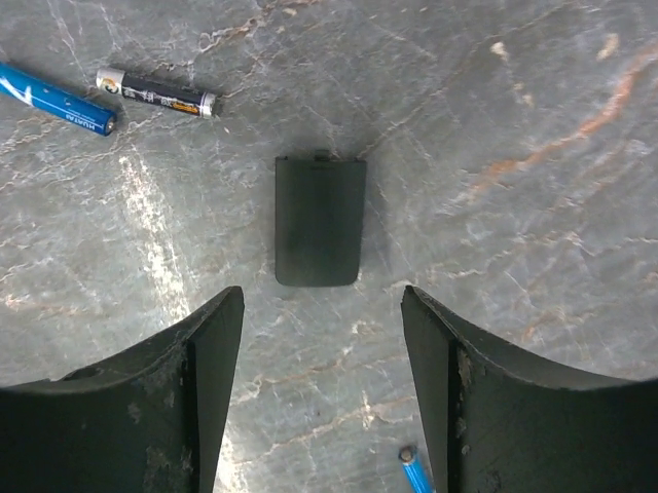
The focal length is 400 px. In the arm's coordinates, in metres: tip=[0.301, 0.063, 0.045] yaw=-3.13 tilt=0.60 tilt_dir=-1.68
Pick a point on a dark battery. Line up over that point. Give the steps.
Dark battery: at (190, 102)
Where the gripper would land: (315, 269)
Error right in the image ≈ -0.046 m
Error up in the image ≈ 0.071 m
Image right, in the arm's axes = (cos(yaw), sin(yaw)) = (cos(-3.13), sin(-3.13)) = (-1.000, -0.012)
Image up, in the arm's axes = (-sin(yaw), cos(yaw)) = (0.012, -1.000)
Move = error right · image right + error up · image up = -0.046 · (-1.000, -0.012) + 0.071 · (0.012, -1.000) = (0.047, -0.070) m
New position = tip + move = (0.301, 0.063) + (0.047, -0.070) = (0.348, -0.007) m
Length of the move = √(0.047² + (-0.070)²) = 0.084 m
Already lined up (within 0.02 m)? 0.084 ≥ 0.02, so no
